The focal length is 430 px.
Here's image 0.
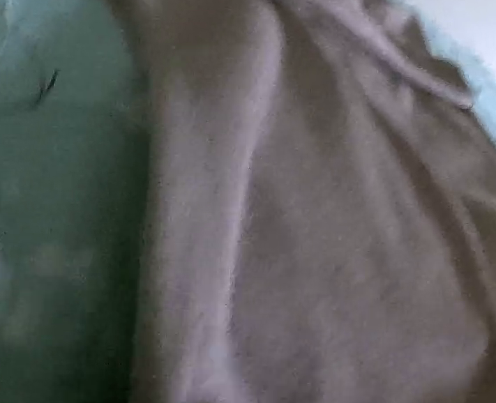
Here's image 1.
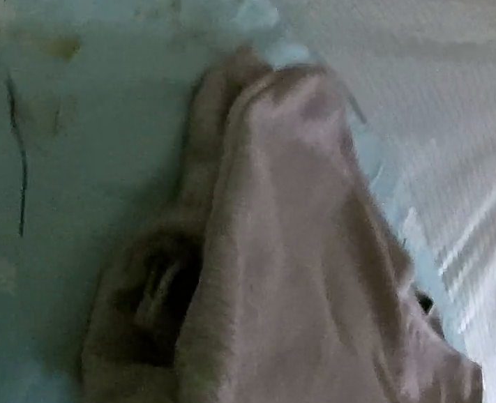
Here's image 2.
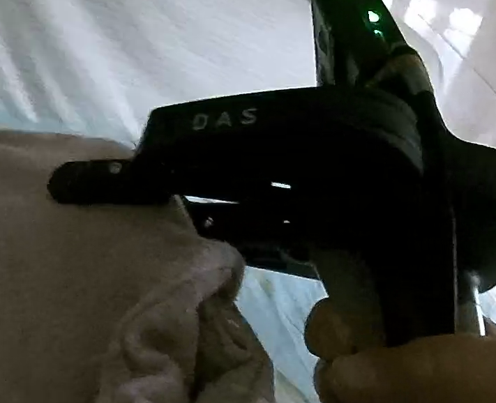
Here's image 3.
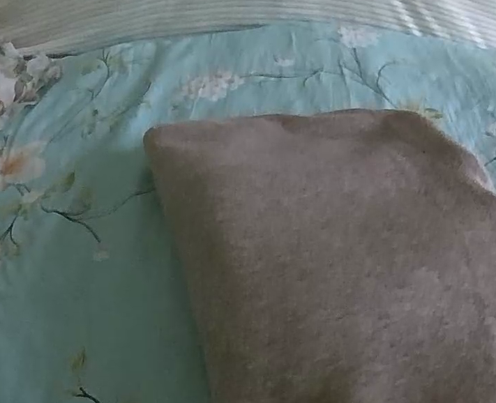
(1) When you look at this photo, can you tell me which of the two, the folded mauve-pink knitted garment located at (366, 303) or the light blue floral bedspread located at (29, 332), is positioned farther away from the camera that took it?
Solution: The light blue floral bedspread.
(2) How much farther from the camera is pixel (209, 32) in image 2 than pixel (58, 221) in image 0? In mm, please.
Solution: 346 millimetres.
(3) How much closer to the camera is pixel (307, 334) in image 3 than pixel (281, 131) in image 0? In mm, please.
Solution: 31 millimetres.
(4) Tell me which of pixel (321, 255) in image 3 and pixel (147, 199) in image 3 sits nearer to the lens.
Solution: Pixel (321, 255) in image 3.
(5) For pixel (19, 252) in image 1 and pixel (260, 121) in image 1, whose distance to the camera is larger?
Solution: Pixel (260, 121) in image 1.
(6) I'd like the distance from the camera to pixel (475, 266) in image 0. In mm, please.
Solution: 241 millimetres.
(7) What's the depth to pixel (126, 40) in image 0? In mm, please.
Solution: 204 millimetres.
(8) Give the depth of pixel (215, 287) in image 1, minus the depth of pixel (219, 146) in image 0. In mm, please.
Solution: -36 millimetres.
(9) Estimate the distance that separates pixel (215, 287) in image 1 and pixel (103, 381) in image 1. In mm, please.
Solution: 44 millimetres.
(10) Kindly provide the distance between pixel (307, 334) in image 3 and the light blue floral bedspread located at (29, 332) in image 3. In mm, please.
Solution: 180 millimetres.
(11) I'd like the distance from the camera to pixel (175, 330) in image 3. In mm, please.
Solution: 241 millimetres.
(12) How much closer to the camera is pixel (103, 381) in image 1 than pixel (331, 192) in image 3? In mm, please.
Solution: 157 millimetres.
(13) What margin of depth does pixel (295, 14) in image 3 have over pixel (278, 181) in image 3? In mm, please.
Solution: 344 millimetres.
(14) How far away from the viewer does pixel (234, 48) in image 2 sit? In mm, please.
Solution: 500 millimetres.
